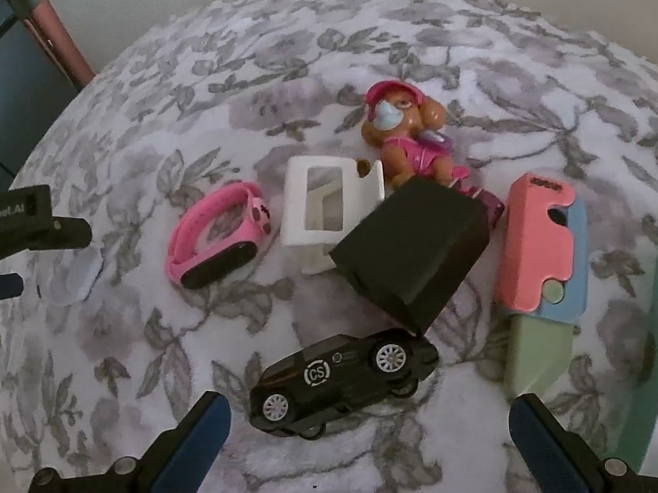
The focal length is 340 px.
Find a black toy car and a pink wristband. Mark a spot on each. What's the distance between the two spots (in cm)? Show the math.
Black toy car: pixel (328, 380), depth ≈ 11.3 cm
Pink wristband: pixel (191, 269), depth ≈ 15.2 cm
Gap across the image ≈ 8.5 cm
Depth gap = 15.2 - 11.3 = 3.9 cm
Distance = sqrt(gap across the image^2 + depth gap^2) = sqrt(8.5^2 + 3.9^2) = 9.4 cm
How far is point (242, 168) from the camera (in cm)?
19.5
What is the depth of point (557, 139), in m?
0.168
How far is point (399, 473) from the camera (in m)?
0.125
